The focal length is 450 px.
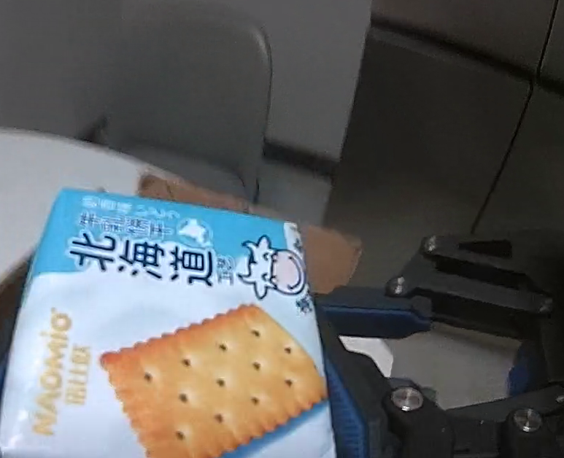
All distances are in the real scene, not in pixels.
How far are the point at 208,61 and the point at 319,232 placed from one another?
2.820 feet

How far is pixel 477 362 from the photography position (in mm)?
1276

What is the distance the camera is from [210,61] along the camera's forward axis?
3.294 ft

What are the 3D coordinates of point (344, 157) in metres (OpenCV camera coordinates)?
(0.164, -0.179, 1.129)

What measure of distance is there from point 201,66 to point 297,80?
35.24 inches

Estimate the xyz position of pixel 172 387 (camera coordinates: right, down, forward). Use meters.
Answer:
(-0.019, 0.030, 0.078)

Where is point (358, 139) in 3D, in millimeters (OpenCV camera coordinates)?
(196, -215, 1088)

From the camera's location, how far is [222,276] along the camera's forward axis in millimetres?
97

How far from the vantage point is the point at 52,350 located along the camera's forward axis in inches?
2.89

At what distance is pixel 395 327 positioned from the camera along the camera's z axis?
0.154m

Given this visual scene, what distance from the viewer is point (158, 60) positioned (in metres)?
1.023

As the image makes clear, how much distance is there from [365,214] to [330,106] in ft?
2.680

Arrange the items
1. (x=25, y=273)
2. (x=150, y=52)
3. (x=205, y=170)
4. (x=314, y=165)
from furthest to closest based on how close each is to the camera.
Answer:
1. (x=314, y=165)
2. (x=205, y=170)
3. (x=150, y=52)
4. (x=25, y=273)

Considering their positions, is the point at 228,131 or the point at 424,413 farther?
the point at 228,131

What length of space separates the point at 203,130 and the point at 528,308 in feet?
3.325

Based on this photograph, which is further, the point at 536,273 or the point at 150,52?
the point at 150,52

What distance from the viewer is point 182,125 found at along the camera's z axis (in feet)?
3.576

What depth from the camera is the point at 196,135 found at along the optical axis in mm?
1093

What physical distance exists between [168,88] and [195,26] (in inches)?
6.83

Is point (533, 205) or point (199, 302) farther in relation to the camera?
point (533, 205)

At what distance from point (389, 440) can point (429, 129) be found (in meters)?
1.038

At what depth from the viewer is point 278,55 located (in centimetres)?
177.7

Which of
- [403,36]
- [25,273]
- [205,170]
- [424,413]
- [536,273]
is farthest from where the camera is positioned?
[205,170]
